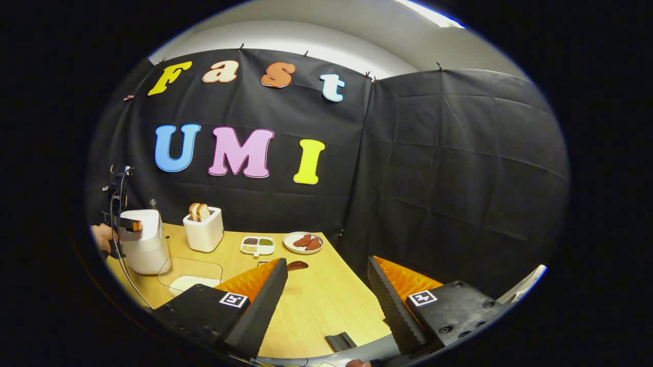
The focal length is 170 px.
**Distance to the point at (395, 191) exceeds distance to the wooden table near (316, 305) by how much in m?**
0.502

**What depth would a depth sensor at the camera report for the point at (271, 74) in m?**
0.751

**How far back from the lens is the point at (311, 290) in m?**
0.457

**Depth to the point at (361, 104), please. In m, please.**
1.080

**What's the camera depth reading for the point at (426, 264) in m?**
0.642

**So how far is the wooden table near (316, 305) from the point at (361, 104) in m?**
1.364

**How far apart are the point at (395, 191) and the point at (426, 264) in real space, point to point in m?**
0.505

